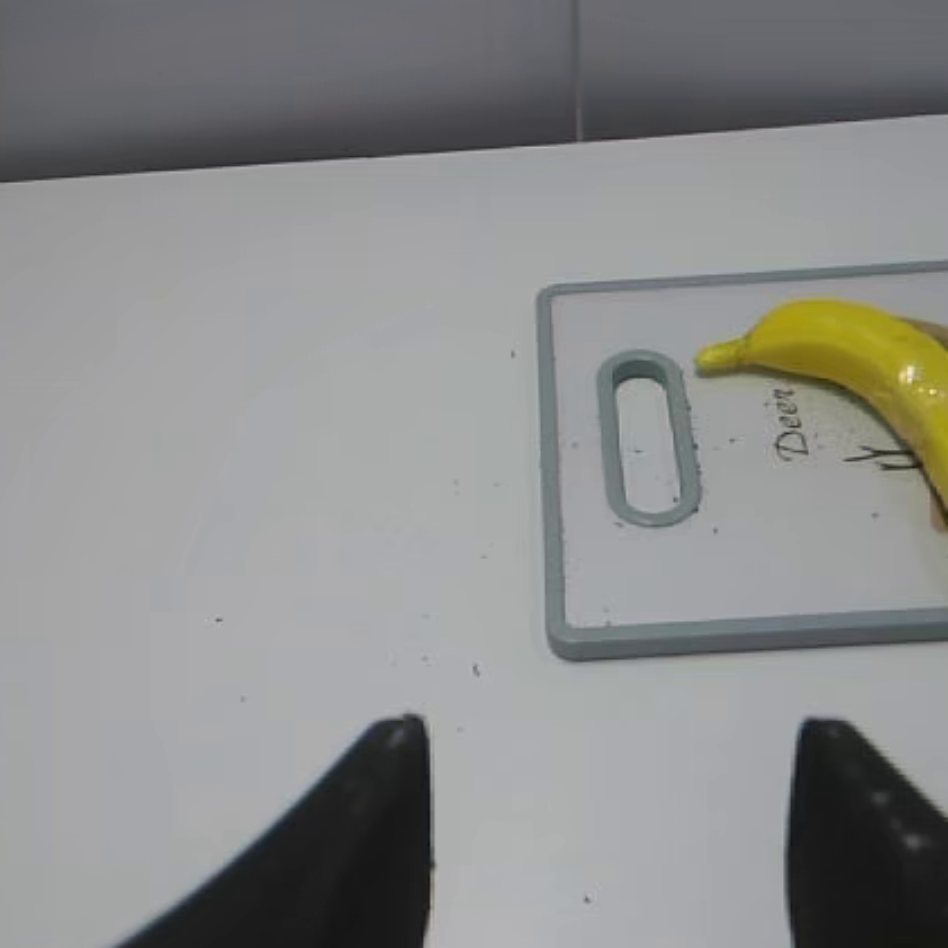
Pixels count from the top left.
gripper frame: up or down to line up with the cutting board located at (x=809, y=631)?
down
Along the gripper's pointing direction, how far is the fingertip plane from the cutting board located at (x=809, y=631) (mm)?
260 mm
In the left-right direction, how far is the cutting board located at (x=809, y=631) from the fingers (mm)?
right by 78 mm
